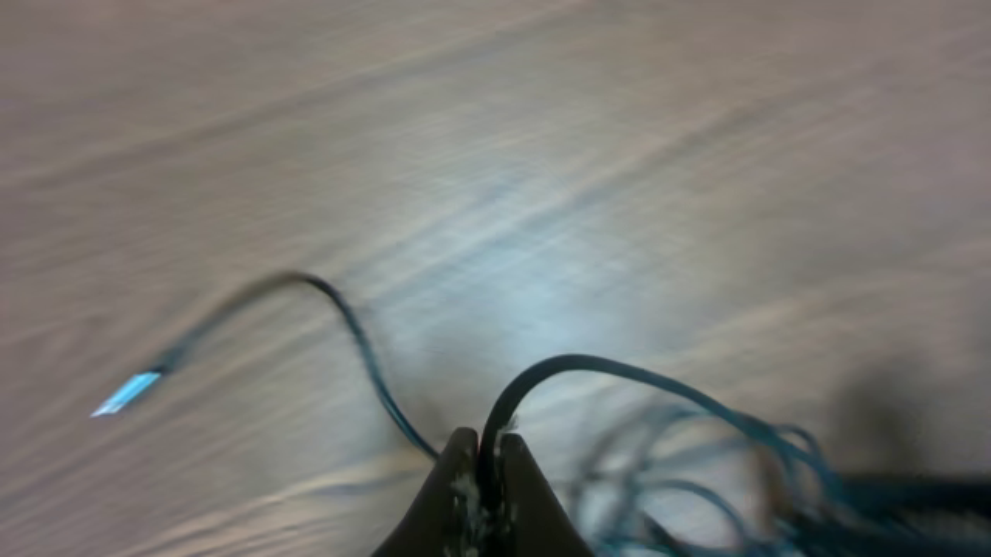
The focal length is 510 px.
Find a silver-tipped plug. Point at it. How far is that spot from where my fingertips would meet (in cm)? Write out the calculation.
Where the fingertips would meet: pixel (492, 457), depth ≈ 9.5 cm
Silver-tipped plug: pixel (143, 379), depth ≈ 26.8 cm
Forward = object depth − fingertip depth = 26.8 − 9.5 = 17.3 cm
Right of the fingertips ≈ -18.9 cm
Down from the fingertips ≈ 2.0 cm
Total distance = √(forward² + right² + down²) = √(17.3² + (-18.9)² + 2.0²) = 25.7 cm
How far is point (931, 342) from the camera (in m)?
0.291
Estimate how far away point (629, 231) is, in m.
0.294
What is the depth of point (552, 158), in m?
0.300
